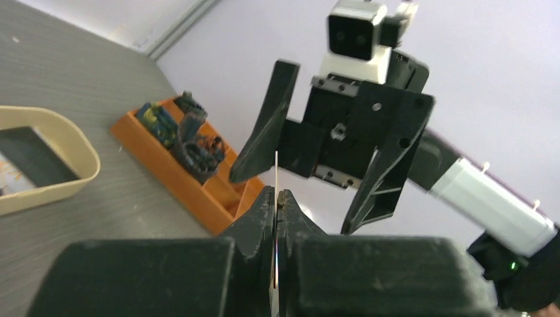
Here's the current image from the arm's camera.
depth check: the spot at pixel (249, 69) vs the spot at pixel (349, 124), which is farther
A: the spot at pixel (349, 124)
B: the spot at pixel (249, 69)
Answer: B: the spot at pixel (249, 69)
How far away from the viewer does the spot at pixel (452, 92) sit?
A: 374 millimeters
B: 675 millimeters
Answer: B: 675 millimeters
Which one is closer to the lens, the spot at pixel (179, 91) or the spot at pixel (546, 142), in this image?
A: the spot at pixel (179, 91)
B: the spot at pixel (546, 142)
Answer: B: the spot at pixel (546, 142)
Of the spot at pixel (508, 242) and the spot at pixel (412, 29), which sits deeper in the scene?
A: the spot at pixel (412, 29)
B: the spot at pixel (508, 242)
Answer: A: the spot at pixel (412, 29)
